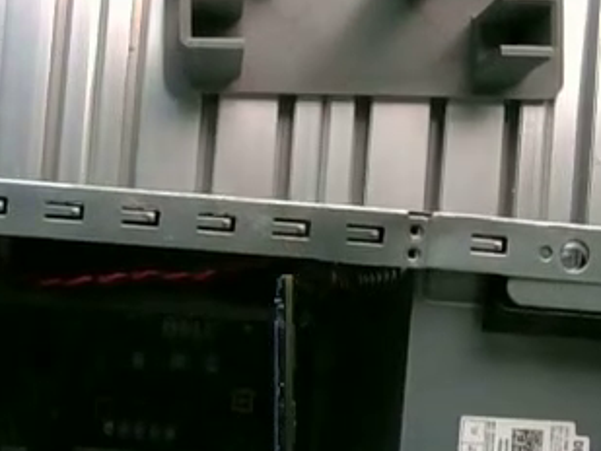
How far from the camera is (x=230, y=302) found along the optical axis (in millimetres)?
371

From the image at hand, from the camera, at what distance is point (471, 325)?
24.8cm

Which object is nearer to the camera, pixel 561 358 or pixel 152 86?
pixel 561 358

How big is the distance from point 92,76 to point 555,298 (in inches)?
10.18

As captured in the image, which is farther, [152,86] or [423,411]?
[152,86]

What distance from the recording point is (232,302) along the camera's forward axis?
37.1cm

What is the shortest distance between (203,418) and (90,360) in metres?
0.062

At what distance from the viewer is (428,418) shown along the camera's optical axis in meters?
0.244

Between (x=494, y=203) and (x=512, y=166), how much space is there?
0.022m

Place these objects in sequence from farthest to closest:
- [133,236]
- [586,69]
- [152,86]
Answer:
[586,69], [152,86], [133,236]

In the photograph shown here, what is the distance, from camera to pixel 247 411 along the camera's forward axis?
14.69 inches

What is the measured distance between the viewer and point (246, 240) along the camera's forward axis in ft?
0.746

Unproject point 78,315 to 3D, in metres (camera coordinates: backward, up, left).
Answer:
(-0.369, -0.044, 0.109)

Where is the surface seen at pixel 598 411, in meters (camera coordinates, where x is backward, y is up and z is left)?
(-0.250, -0.060, -0.095)

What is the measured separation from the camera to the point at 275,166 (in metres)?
0.402

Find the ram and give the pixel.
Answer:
(286, 428)

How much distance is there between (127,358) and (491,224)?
204 mm

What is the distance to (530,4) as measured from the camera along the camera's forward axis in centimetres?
38.3
